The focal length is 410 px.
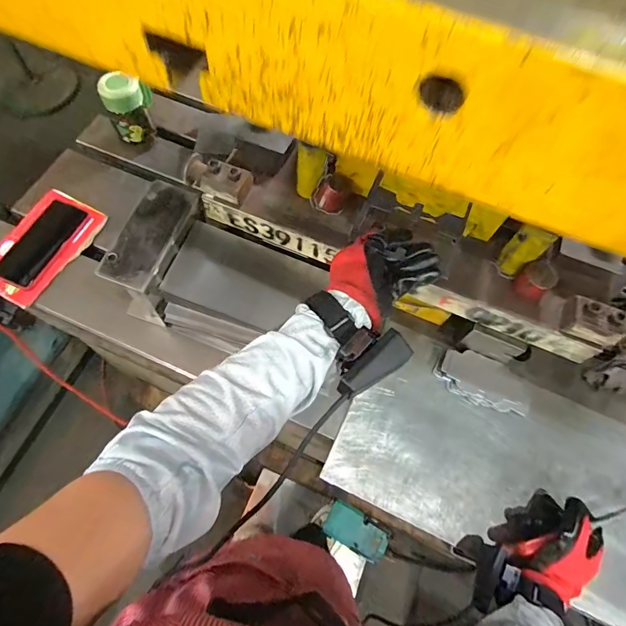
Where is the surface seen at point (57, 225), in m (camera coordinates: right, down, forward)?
(-0.436, -0.151, 0.699)

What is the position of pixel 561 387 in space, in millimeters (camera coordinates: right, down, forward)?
(391, 115, 653)

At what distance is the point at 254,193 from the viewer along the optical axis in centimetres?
59.8

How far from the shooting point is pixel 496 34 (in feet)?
0.534

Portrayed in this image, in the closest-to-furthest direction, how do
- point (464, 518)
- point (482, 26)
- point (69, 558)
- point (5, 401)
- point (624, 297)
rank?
point (482, 26) < point (69, 558) < point (464, 518) < point (624, 297) < point (5, 401)

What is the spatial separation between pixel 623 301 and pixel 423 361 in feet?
1.246

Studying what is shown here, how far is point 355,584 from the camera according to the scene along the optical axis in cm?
124.9

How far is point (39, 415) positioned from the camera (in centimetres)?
141.2

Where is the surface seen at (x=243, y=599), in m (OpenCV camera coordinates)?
(-0.071, 0.293, 0.428)

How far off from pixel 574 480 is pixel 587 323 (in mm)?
240

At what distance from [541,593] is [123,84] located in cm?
92.5

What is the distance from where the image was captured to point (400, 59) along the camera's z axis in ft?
0.608

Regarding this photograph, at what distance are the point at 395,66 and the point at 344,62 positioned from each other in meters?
0.025

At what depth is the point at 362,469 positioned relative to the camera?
0.578 metres

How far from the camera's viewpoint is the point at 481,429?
60.9 cm

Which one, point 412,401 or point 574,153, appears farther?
point 412,401

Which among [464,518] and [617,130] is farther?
[464,518]

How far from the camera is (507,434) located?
1.994 ft

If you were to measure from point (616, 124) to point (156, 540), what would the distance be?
34.8 centimetres

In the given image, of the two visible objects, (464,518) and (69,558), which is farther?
(464,518)

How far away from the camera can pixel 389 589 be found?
1.283 meters

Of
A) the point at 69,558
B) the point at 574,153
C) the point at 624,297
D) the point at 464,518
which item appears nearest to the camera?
the point at 574,153

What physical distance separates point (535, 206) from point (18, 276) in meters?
0.763
